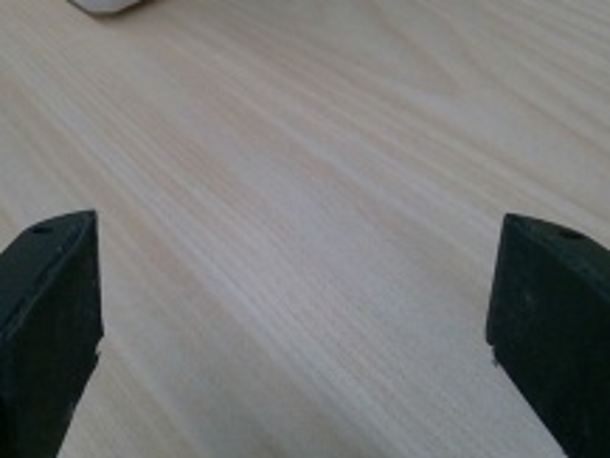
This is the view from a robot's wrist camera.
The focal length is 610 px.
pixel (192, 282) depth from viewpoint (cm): 16.1
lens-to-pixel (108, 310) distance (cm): 15.6
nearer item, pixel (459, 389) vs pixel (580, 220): pixel (459, 389)
